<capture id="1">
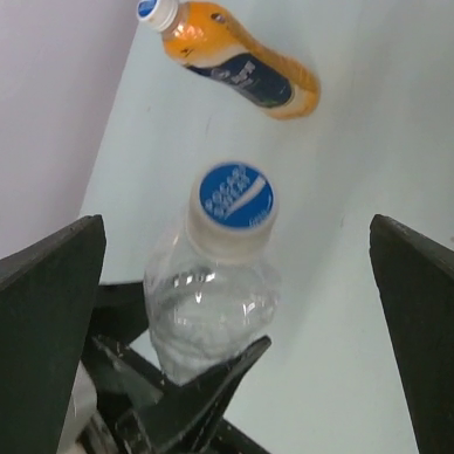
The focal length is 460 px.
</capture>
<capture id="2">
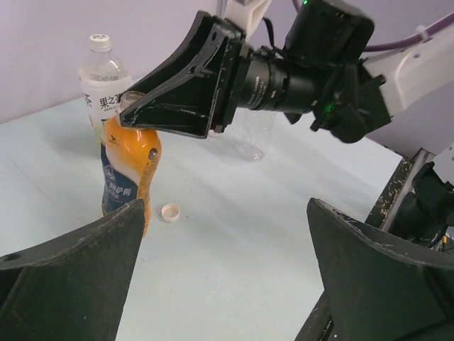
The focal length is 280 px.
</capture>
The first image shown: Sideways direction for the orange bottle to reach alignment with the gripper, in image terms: right.
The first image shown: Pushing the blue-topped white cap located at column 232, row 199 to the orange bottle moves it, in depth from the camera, farther
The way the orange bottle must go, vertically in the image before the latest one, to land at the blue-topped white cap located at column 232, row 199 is down.
